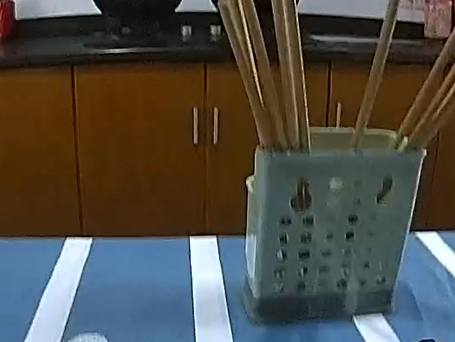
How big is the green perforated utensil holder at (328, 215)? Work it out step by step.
Actual size ≈ 15.6 cm
Edge pixels: (330, 316), (337, 128)
Apparent size = √((337 - 330)² + (316 - 128)²) = 188 px
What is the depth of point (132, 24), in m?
1.65
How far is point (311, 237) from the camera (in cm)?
38.9
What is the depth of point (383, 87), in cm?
154.0
